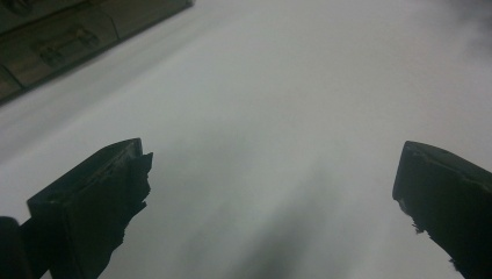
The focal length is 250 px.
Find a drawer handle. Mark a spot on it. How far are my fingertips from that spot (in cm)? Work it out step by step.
Where the fingertips would meet: pixel (267, 156), depth ≈ 11.4 cm
Drawer handle: pixel (48, 48), depth ≈ 15.7 cm
Forward = object depth − fingertip depth = 15.7 − 11.4 = 4.3 cm
Right of the fingertips ≈ -13.4 cm
Down from the fingertips ≈ -6.5 cm
Total distance = √(forward² + right² + down²) = √(4.3² + (-13.4)² + (-6.5)²) = 15.5 cm
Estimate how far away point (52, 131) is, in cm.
15.1
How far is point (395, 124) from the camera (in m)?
0.184
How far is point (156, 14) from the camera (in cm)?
20.6
